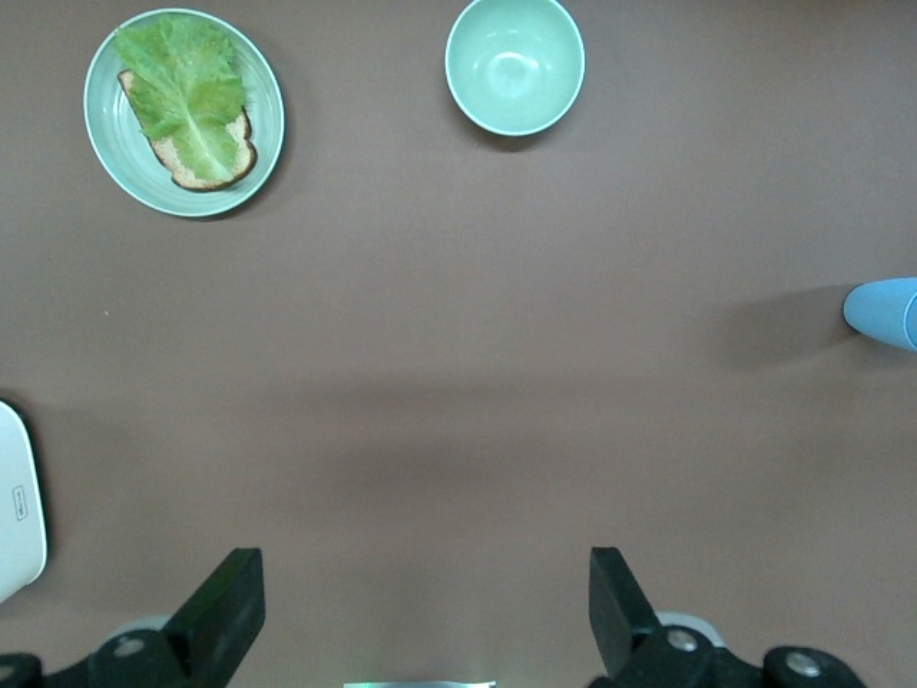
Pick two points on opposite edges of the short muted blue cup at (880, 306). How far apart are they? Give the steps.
Real size ≈ 6.5 cm
Opposite edges: (880, 281), (880, 340)
Size in pixels = 340 - 281 = 59 px
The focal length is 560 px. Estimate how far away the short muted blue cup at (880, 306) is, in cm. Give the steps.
Distance = focal length * real size / size in pixels = 560 * 6.5 / 59 = 61.7 cm
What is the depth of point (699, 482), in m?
0.67
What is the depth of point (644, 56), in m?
0.58
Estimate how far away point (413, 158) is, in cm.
59.5
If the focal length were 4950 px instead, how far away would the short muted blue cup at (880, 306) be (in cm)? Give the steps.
Distance = focal length * real size / size in pixels = 4950 * 6.5 / 59 = 545.3 cm
